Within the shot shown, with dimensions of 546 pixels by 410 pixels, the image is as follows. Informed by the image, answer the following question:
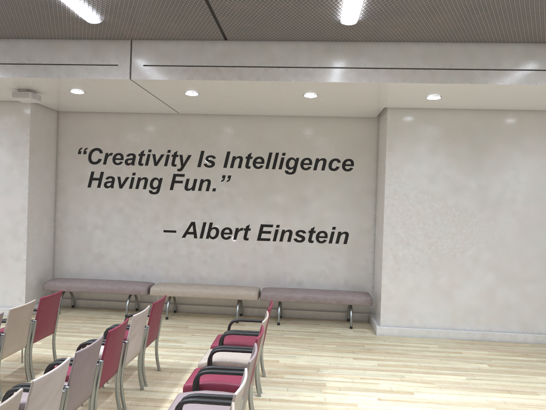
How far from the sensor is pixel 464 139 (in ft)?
23.7

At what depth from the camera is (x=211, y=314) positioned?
8.29m

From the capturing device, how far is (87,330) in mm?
7032

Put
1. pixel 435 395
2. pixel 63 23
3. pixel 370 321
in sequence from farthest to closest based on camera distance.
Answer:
pixel 370 321, pixel 63 23, pixel 435 395

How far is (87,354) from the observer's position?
352cm

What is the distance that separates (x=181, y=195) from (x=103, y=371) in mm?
4694

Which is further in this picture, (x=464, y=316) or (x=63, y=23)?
(x=464, y=316)

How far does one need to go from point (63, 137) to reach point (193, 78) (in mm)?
3835

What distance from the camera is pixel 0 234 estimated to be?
25.5 ft

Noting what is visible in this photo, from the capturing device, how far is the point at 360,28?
5.37 m

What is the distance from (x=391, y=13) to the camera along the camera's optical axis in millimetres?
4910

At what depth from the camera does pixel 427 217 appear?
7263 millimetres

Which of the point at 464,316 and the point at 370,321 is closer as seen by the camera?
the point at 464,316

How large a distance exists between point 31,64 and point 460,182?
6.27m

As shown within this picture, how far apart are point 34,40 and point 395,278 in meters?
6.06

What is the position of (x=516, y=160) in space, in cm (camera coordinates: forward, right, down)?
(716, 369, -67)

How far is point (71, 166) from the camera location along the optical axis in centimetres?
854

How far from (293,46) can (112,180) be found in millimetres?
4366

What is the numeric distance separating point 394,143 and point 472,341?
321 cm

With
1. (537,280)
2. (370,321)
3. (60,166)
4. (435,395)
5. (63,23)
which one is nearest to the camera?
(435,395)

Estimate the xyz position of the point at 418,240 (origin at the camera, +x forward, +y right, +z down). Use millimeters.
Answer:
(7278, 2236, 539)

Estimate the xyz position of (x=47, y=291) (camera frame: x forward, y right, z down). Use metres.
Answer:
(8.41, -4.01, 1.53)

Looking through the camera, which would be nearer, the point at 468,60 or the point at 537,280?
the point at 468,60
